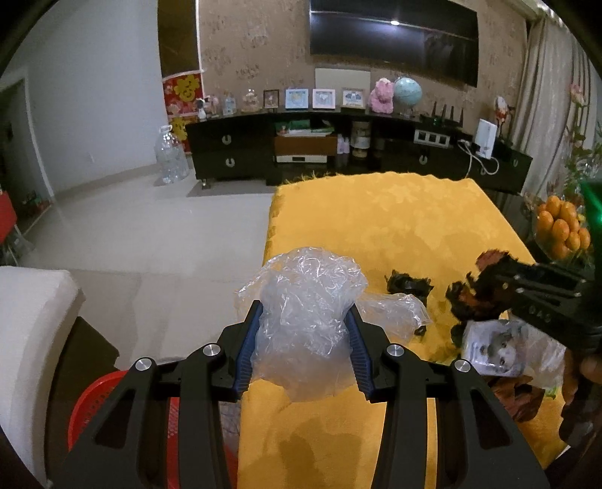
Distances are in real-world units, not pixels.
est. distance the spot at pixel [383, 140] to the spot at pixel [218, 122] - 91 centimetres
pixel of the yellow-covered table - [394, 218]
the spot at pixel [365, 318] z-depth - 12 centimetres
